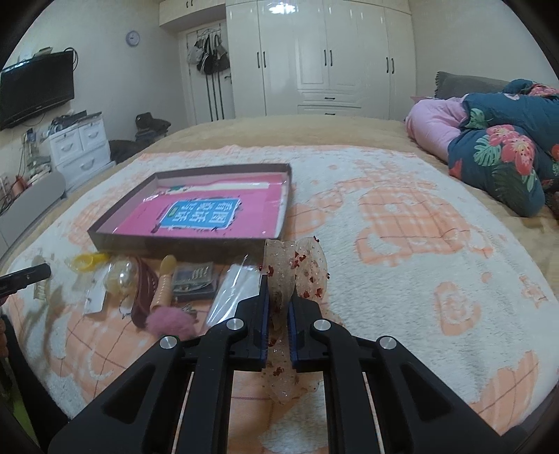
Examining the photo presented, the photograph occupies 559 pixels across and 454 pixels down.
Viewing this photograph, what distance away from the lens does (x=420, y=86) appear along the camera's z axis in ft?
5.796

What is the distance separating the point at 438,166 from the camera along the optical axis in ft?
1.629

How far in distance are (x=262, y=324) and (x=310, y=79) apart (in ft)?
9.068

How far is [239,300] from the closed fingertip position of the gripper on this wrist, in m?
0.063

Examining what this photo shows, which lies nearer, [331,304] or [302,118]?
[331,304]

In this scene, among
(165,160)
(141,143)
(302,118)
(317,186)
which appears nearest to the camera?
(317,186)

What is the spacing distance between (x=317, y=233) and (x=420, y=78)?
2.947 metres

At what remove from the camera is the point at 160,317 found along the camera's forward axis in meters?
0.136

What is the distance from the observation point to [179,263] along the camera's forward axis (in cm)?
23.7

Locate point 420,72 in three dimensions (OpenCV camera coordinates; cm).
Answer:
(178.3, -195.6, 165.2)

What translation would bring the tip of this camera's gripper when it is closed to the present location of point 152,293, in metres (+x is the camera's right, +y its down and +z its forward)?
(-0.120, 0.025, 0.044)

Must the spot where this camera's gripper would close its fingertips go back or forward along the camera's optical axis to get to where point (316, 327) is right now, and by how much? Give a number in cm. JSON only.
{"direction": "back", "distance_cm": 5.7}

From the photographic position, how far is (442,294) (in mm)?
161

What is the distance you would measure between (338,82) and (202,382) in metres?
2.829

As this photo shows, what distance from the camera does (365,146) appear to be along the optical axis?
63.2 centimetres

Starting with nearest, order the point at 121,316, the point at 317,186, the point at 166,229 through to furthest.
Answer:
the point at 121,316
the point at 166,229
the point at 317,186

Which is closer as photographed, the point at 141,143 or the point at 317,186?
the point at 317,186

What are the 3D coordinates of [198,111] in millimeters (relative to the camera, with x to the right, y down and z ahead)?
(-1269, -1901, 2918)

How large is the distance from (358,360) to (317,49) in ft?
9.386

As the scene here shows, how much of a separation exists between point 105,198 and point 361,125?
1.251 m

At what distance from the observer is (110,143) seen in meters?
1.280

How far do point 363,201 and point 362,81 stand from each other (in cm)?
259.9

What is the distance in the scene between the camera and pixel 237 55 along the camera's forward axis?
1.957 meters

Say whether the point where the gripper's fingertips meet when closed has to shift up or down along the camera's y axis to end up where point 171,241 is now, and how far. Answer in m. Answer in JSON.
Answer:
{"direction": "up", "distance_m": 0.023}

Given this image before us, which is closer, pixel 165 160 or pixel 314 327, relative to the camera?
pixel 314 327

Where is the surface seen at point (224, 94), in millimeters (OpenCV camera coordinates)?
(-806, -2050, 2712)

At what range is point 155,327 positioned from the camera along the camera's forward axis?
0.432 feet
